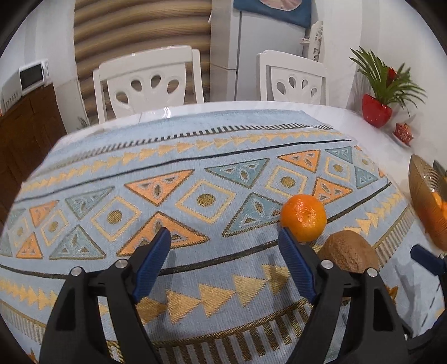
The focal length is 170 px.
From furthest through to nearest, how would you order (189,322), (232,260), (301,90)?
(301,90)
(232,260)
(189,322)

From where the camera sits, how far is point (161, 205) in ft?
0.55

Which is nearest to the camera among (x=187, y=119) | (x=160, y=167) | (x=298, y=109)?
(x=160, y=167)

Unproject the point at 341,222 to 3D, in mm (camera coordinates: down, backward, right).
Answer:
(42, -162, 135)

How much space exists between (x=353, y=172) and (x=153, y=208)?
28.9 cm

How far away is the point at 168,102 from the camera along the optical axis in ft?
1.65

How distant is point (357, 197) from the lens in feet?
0.61

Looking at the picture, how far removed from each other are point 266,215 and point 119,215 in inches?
6.01

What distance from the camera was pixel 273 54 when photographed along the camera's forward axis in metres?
0.46

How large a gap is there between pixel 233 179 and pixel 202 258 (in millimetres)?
97

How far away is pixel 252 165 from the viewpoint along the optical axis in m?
0.22

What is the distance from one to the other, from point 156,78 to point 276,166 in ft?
1.69

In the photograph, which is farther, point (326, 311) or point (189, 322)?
point (189, 322)

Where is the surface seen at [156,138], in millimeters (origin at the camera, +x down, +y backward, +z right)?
(-76, -262, -112)

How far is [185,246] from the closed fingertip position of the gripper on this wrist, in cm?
3.9

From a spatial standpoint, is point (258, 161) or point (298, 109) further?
point (298, 109)

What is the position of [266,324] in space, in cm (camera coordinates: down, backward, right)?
(10.4, -9.5, 3.1)

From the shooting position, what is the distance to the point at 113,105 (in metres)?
0.44

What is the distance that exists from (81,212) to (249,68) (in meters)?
1.09

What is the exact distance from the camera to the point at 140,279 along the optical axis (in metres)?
0.06

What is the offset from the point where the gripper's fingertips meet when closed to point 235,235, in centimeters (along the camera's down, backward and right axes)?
(1.1, -2.0, 1.1)

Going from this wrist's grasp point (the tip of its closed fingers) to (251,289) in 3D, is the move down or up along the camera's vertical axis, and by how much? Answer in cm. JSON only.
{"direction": "down", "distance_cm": 4.7}

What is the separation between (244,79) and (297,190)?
98.8 cm

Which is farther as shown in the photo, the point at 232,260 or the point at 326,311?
the point at 232,260

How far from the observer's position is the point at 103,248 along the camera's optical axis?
12.8 centimetres

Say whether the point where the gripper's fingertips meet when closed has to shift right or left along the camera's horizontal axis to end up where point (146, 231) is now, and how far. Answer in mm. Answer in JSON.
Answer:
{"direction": "left", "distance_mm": 73}

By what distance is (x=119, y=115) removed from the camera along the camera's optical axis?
0.46 metres
